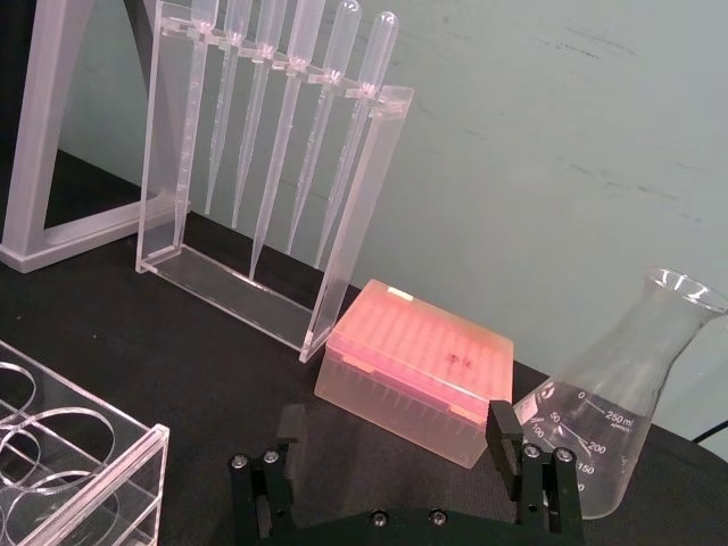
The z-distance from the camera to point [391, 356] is 28 cm.
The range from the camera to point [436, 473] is 28 cm.
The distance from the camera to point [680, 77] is 53 cm.
